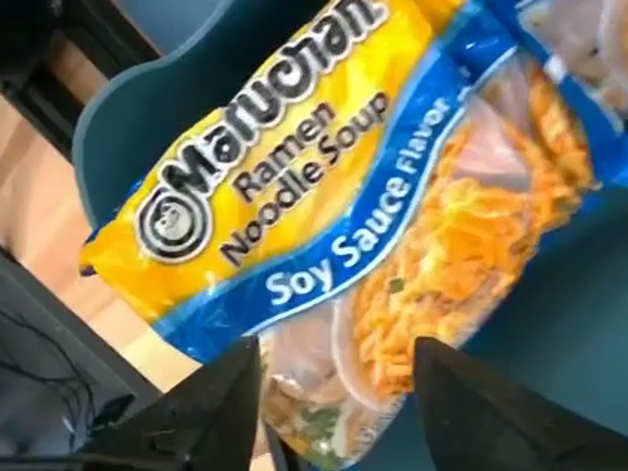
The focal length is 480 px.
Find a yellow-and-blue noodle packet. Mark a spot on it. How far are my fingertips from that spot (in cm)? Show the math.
Where the fingertips would meet: pixel (338, 357), depth ~ 11.0 cm
Yellow-and-blue noodle packet: pixel (327, 228), depth ~ 14.5 cm
Forward = object depth - fingertip depth = 14.5 - 11.0 = 3.5 cm
Right of the fingertips ~ 0.0 cm
Down from the fingertips ~ -3.2 cm
Total distance = sqrt(forward**2 + right**2 + down**2) = sqrt(3.5**2 + 0.0**2 + (-3.2)**2) = 4.7 cm
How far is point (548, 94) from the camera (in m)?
0.150
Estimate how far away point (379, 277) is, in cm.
14.7
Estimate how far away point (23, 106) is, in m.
0.248
